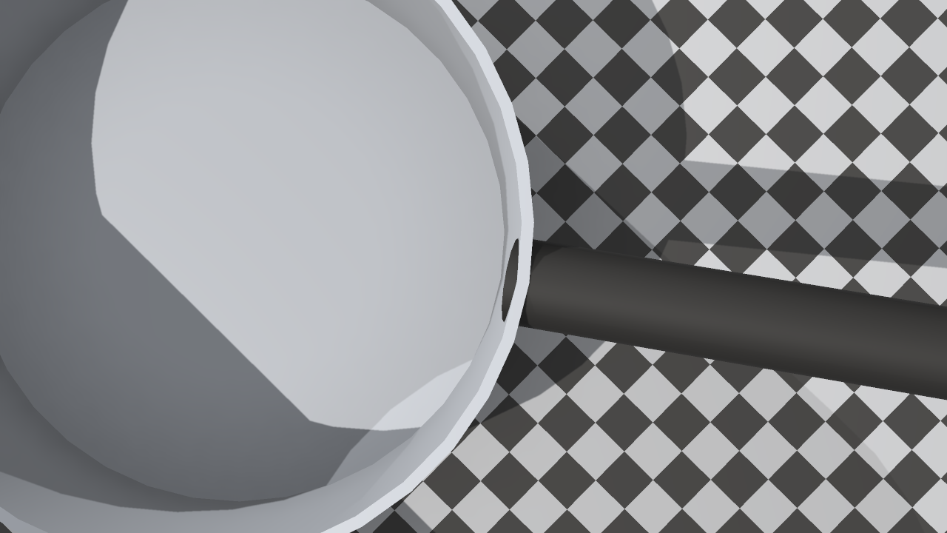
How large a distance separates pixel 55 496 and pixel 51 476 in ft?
0.049

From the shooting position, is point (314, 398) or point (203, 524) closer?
point (203, 524)

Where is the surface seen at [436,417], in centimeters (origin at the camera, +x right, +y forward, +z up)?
(-1.1, 48.0, -4.3)

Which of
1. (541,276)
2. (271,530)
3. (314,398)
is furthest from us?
(314,398)

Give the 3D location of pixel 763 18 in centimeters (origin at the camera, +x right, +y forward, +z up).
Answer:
(8.7, 50.2, 7.4)

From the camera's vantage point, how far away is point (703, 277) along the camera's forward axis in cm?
40.3

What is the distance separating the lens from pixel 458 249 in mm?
498

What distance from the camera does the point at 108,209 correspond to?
0.498 meters

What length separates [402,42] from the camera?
1.635ft

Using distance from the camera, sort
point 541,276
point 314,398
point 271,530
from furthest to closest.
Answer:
point 314,398 > point 271,530 > point 541,276

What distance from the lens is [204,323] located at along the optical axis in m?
0.498

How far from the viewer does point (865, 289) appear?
0.502 meters

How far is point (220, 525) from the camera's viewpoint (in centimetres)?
45.7

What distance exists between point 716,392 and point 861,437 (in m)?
0.046

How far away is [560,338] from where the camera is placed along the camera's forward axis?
0.502 metres

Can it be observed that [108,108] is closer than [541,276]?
No

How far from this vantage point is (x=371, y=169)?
0.498 meters

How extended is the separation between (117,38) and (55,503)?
0.144m

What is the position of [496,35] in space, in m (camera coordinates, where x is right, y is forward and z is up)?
(0.007, 0.502, 0.069)

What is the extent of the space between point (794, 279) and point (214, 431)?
0.179 metres

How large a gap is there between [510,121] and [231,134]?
0.400 ft

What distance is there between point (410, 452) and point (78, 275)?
0.391 ft
